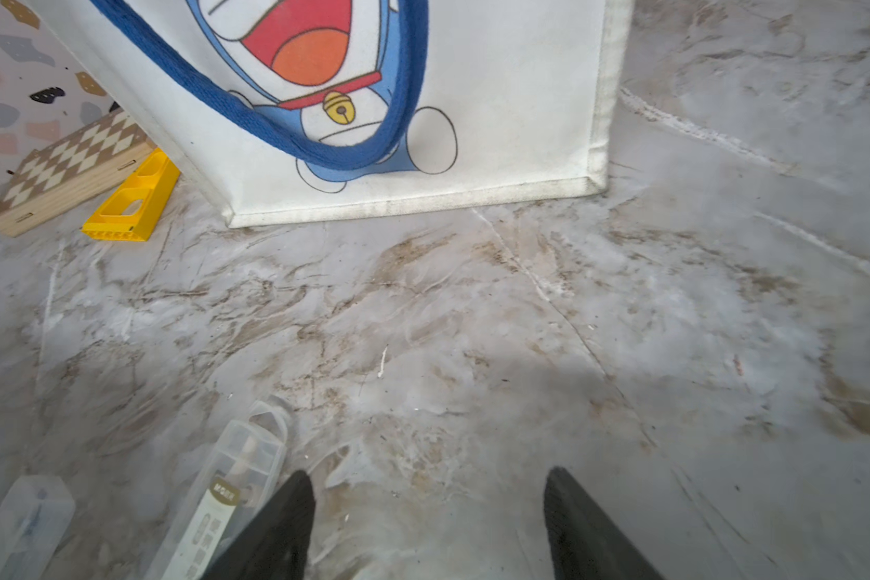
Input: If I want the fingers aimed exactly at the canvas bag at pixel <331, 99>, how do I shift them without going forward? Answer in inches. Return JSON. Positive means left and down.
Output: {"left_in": 2.3, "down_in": -3.5}
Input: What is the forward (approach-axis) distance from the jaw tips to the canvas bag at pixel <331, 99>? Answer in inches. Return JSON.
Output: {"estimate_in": 6.5}
